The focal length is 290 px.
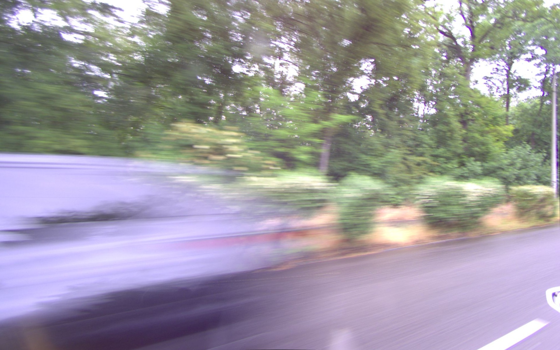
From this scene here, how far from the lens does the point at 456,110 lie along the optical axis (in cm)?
2119

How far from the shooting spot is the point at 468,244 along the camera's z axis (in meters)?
7.08

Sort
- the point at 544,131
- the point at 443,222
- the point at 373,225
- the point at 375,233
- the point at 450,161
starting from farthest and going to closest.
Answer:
the point at 544,131
the point at 450,161
the point at 443,222
the point at 375,233
the point at 373,225

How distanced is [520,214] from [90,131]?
709 inches

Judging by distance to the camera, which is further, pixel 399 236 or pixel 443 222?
pixel 443 222

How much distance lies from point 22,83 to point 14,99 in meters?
1.09

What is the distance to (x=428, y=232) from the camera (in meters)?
7.81

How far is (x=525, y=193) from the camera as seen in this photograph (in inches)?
416

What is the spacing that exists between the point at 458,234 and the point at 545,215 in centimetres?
686

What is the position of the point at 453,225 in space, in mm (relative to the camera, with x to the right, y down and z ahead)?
(5024, 1353, 8429)

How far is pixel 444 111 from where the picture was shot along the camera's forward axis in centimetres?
2082

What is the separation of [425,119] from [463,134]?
343 cm

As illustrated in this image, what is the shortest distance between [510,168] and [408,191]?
10262 mm

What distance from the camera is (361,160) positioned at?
15.2 m

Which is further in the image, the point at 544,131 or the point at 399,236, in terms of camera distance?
the point at 544,131

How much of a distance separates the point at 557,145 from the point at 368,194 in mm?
33541

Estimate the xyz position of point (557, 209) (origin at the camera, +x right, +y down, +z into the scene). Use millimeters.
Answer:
(12069, 1362, 12577)

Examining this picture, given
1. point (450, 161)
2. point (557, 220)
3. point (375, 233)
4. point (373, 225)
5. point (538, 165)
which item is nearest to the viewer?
point (373, 225)

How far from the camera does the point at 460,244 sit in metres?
7.97

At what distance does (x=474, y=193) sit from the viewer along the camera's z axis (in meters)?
8.40

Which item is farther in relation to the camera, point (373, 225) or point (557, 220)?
point (557, 220)

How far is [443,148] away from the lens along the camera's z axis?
21.4 meters

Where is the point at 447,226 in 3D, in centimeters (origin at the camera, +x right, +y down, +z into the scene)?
(479, 137, 830)
